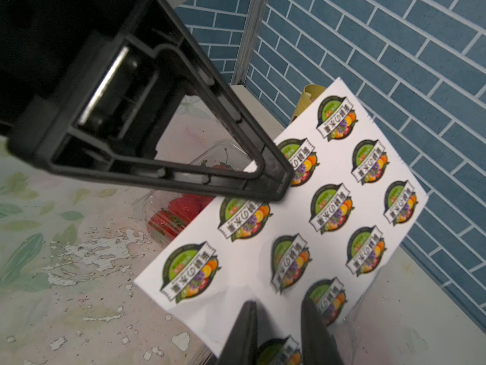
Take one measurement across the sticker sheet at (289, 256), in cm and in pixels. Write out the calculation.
Actual size ≈ 12.1 cm
Edge pixels: (204, 342), (395, 150)
Apparent size = √((395 − 204)² + (342 − 150)²) = 271 px
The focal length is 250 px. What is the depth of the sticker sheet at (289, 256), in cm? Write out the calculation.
Distance from the camera = focal length × actual size / apparent size = 250 × 12.1 / 271 = 11.2 cm
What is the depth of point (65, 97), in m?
0.08
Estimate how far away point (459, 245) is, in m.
0.51
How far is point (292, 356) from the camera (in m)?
0.10
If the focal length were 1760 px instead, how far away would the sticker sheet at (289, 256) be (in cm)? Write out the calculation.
Distance from the camera = focal length × actual size / apparent size = 1760 × 12.1 / 271 = 78.6 cm
